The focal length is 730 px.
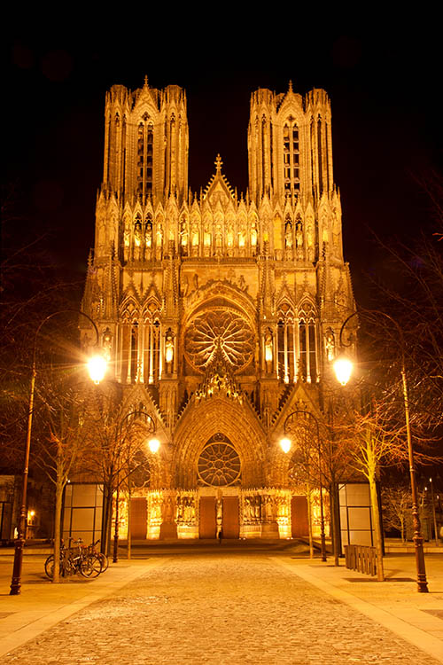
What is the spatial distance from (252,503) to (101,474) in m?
13.8

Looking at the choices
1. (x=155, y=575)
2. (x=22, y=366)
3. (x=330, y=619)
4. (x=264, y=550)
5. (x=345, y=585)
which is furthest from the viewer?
(x=264, y=550)

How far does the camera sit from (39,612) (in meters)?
13.7

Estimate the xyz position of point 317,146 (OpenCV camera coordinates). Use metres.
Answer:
(7.29, -14.07, 55.28)

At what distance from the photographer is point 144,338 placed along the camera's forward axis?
2020 inches

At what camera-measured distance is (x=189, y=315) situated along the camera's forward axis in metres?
51.9

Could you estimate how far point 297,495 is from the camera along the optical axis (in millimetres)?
47500

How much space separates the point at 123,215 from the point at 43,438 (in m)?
18.8

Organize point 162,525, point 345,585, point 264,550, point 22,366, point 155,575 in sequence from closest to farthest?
1. point 22,366
2. point 345,585
3. point 155,575
4. point 264,550
5. point 162,525

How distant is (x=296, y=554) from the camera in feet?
118

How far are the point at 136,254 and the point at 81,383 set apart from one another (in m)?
17.1

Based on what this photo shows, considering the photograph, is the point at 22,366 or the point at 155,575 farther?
the point at 155,575

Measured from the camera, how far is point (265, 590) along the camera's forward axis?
17594mm

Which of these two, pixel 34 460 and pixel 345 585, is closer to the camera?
pixel 345 585

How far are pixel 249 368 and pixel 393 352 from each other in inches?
1306

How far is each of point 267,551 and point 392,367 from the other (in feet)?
72.5

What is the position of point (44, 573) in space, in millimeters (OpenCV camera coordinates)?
(-5712, 7773, 23562)

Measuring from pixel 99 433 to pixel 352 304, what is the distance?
22.6 m

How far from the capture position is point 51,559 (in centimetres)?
2080

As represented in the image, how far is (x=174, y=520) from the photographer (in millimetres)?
46344

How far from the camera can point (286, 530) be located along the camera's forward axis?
46.5 meters

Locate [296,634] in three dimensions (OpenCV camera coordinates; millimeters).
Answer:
(1119, 4509, 10898)

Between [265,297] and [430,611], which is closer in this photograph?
[430,611]
